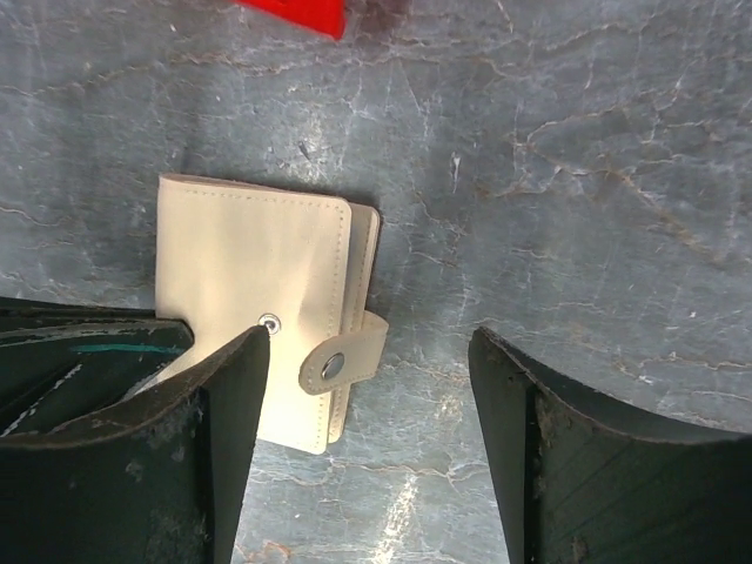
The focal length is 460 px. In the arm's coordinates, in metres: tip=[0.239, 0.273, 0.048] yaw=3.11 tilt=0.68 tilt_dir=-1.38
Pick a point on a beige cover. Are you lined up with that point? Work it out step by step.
Beige cover: pixel (247, 252)
Spot straight below the gripper: (383, 308)
Offset right in the picture ≈ -0.047 m
Offset up in the picture ≈ 0.025 m
Picture right, in the arm's axes = (cos(yaw), sin(yaw)) = (cos(3.11), sin(3.11)) = (-1.000, 0.032)
Picture up, in the arm's axes = (-sin(yaw), cos(yaw)) = (-0.032, -1.000)
Move = offset right · picture right + offset up · picture up = -0.047 · (-1.000, 0.032) + 0.025 · (-0.032, -1.000) = (0.046, -0.027) m
Goal = tip + move = (0.239, 0.273) + (0.046, -0.027) = (0.285, 0.246) m
Length of the move = √(0.046² + (-0.027)²) = 0.053 m
Lined up (within 0.02 m)? 0.053 ≥ 0.02, so no
